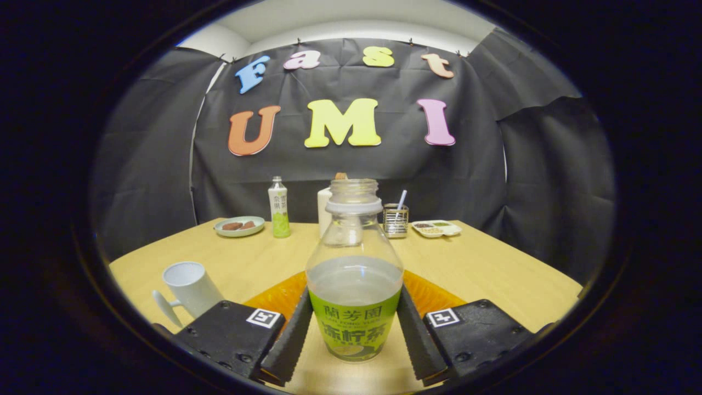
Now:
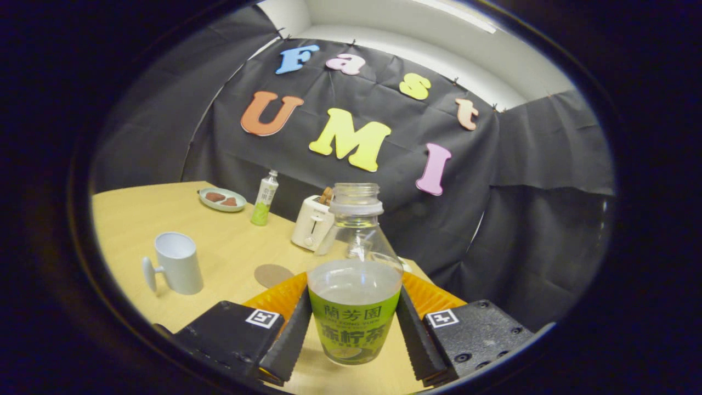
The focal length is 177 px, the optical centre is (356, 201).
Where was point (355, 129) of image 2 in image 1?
[342, 112]
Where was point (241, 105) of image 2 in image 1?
[221, 134]
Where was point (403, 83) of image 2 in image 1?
[366, 57]
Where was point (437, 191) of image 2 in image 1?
[450, 140]
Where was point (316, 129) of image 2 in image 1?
[305, 126]
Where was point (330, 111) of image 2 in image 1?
[310, 105]
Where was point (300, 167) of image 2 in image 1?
[304, 167]
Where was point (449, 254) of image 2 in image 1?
[493, 204]
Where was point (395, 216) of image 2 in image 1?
[419, 179]
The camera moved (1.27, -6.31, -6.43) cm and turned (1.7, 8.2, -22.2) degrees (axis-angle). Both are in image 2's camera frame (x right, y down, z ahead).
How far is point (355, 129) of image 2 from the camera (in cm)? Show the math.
Same point in image 1: (342, 112)
Lens distortion: too large to triangulate
Estimated depth ≈ 80.2 cm
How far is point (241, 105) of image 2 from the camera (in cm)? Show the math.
Same point in image 1: (221, 134)
Lens distortion: too large to triangulate
Estimated depth ≈ 68.0 cm
